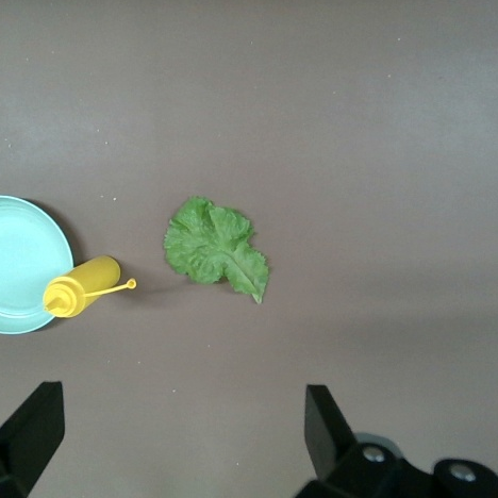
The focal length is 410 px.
The yellow squeeze bottle at (77,289) is where the green lettuce leaf at (206,247) has to end up. Which way does it move, left or right?
Left
If the gripper moves 22 centimeters forward, will its fingertips overshoot the yellow squeeze bottle at (77,289)? Answer yes or no.
No
